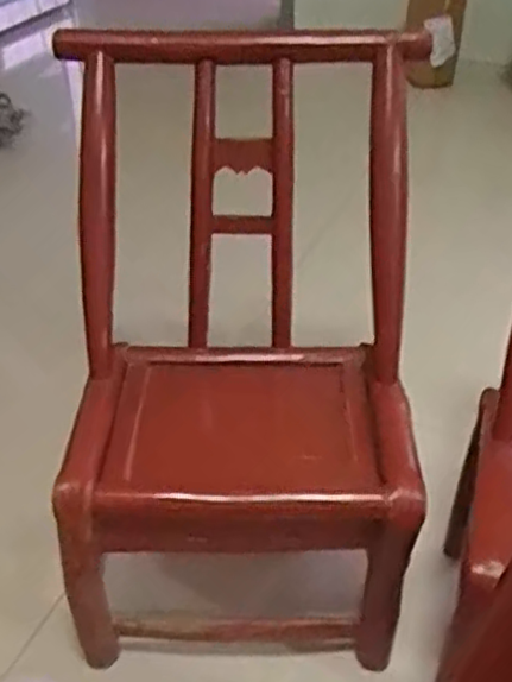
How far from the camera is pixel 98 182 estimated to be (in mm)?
844

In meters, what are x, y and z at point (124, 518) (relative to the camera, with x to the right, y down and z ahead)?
(-0.134, 0.180, 0.784)

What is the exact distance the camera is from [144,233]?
4.617ft

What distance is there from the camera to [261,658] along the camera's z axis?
0.942m

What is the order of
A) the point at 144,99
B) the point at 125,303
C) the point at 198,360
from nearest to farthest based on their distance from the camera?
the point at 198,360 → the point at 144,99 → the point at 125,303

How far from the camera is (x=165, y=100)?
1.301 m

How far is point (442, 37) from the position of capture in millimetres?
2162

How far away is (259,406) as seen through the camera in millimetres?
963

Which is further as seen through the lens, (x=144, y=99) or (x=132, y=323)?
(x=132, y=323)

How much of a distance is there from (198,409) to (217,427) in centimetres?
3.3

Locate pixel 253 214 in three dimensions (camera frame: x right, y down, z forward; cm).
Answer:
(-0.3, -14.6, 89.6)

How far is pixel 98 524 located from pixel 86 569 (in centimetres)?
7.9

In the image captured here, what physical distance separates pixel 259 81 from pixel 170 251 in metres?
0.616

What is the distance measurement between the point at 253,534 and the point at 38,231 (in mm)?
1189

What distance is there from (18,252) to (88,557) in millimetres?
1083

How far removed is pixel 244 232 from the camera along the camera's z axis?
914 mm

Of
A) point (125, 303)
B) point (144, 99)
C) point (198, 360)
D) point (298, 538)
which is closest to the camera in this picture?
point (298, 538)

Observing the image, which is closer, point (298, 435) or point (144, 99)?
point (298, 435)

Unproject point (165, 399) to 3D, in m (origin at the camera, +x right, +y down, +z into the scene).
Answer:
(-0.110, 0.072, 0.946)

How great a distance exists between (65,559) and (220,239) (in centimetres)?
39.7

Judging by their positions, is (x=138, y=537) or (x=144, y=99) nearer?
(x=138, y=537)

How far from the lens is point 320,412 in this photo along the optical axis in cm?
95.9

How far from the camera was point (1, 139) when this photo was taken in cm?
197.8
